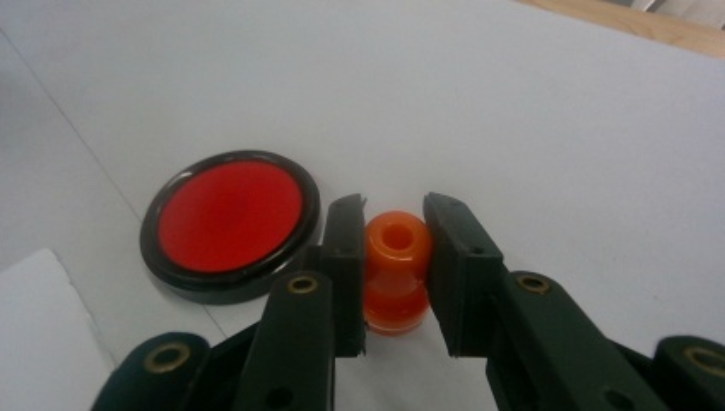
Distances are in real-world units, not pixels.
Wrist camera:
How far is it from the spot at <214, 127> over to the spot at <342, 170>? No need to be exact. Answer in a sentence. It's about 8 centimeters.
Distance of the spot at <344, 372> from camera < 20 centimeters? Yes.
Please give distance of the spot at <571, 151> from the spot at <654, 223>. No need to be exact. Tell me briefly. Close to 5 centimeters.
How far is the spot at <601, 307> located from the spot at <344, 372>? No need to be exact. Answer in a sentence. I'd say 9 centimeters.
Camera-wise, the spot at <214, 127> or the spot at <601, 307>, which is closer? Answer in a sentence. The closer one is the spot at <601, 307>.
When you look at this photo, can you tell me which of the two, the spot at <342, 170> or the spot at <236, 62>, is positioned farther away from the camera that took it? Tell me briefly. the spot at <236, 62>
